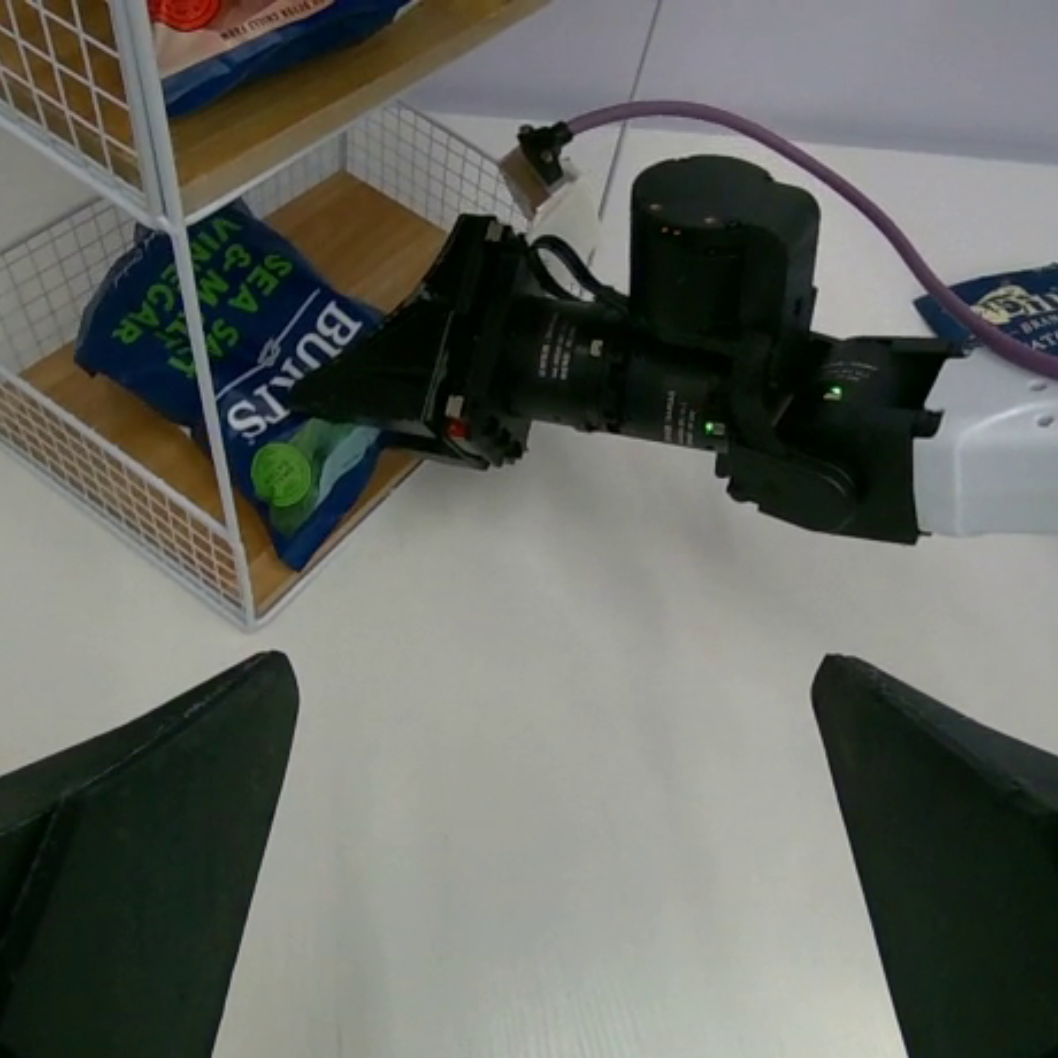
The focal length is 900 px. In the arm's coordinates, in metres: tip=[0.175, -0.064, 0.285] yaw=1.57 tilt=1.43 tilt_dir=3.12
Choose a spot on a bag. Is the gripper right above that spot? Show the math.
Bag: at (277, 323)
Spot straight below the gripper: (433, 948)
Error right in the picture ≈ -0.106 m
Error up in the picture ≈ 0.259 m
Picture right, in the arm's axes = (cos(yaw), sin(yaw)) = (cos(1.57), sin(1.57)) = (0.001, 1.000)
Picture up, in the arm's axes = (-sin(yaw), cos(yaw)) = (-1.000, 0.001)
Move = error right × picture right + error up × picture up = -0.106 × (0.001, 1.000) + 0.259 × (-1.000, 0.001) = (-0.259, -0.106) m
Goal = tip + move = (0.175, -0.064) + (-0.259, -0.106) = (-0.084, -0.170) m
Distance to move = √((-0.259)² + (-0.106)²) = 0.280 m
Lined up (within 0.02 m)? 0.280 ≥ 0.02, so no
